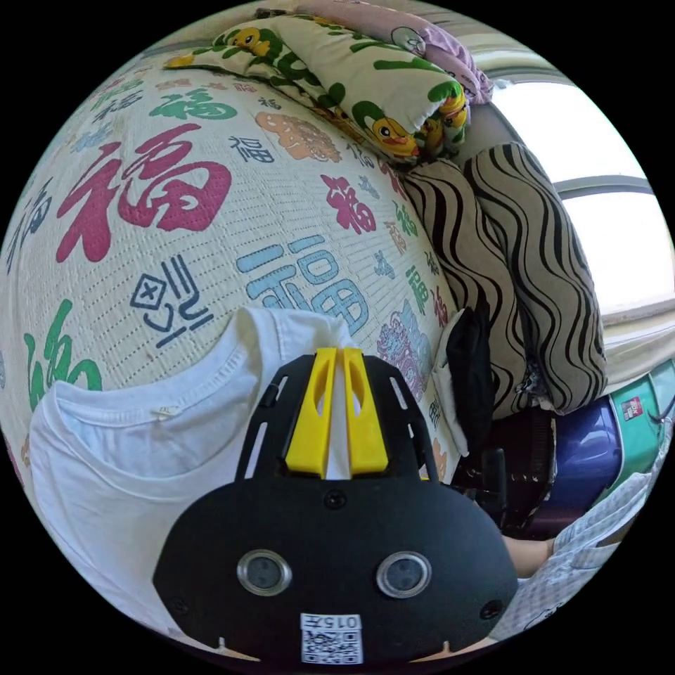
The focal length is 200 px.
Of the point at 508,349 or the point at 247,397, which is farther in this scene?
the point at 508,349

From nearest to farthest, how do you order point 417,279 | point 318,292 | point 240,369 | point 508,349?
1. point 240,369
2. point 318,292
3. point 417,279
4. point 508,349

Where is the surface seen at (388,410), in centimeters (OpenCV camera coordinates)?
(2.0, 2.8, 7.9)

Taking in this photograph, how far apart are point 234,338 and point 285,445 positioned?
11.5 cm

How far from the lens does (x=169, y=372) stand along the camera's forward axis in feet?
0.36

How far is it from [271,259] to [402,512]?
0.689 feet

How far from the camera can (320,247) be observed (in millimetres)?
228

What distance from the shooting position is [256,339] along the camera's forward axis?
154 mm

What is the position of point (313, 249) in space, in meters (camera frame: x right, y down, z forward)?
(-0.032, -0.113, 0.220)

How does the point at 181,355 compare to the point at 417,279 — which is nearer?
the point at 181,355

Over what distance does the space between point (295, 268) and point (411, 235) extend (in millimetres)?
386

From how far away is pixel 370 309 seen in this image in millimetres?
272

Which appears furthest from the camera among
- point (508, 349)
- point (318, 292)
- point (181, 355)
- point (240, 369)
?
point (508, 349)

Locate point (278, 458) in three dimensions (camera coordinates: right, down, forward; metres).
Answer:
(-0.022, 0.040, 0.061)

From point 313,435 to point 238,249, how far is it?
174 mm

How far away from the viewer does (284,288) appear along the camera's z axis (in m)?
0.19

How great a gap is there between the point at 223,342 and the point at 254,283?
6.2cm

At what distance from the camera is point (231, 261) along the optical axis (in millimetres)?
154

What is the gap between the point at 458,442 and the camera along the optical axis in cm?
43.2

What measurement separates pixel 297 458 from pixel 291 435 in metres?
0.01

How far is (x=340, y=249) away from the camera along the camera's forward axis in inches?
9.91

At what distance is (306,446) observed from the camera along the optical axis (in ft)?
0.21

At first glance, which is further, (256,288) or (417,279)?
(417,279)
